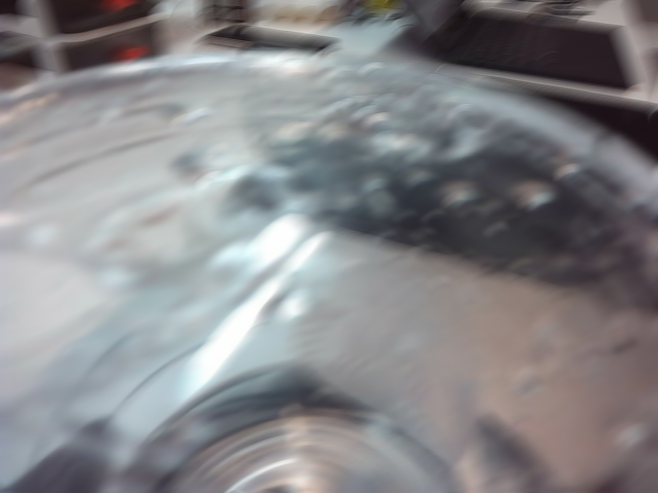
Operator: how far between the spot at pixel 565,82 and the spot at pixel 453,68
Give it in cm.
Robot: about 12.9 cm
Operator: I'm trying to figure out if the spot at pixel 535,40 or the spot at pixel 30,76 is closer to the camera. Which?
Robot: the spot at pixel 30,76
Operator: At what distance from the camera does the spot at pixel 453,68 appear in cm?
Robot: about 57.3 cm
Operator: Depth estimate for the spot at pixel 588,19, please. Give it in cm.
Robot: about 84.6 cm
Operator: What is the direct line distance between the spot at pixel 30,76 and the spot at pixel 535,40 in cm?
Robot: about 62.4 cm
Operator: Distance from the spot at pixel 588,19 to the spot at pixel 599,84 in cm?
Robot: about 41.8 cm
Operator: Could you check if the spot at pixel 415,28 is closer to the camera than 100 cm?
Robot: yep
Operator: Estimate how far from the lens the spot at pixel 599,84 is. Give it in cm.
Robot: about 53.2 cm
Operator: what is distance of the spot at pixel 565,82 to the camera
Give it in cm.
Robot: about 54.4 cm
